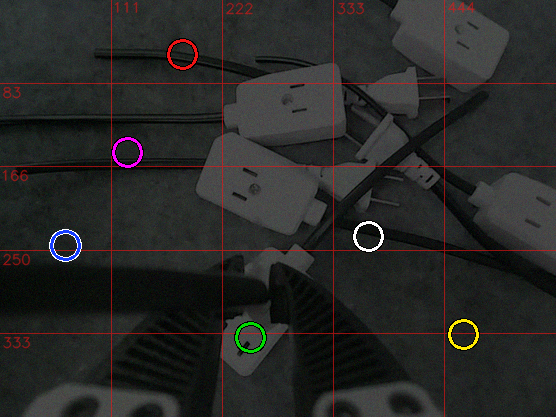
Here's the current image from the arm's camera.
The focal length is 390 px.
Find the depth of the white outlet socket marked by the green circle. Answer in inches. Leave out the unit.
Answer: 6
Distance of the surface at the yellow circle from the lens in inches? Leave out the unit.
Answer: 7
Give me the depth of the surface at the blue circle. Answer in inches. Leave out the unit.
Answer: 7
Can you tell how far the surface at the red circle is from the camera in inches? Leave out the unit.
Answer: 8
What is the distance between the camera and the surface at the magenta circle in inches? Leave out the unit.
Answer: 8
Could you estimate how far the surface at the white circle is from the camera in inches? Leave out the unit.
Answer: 7
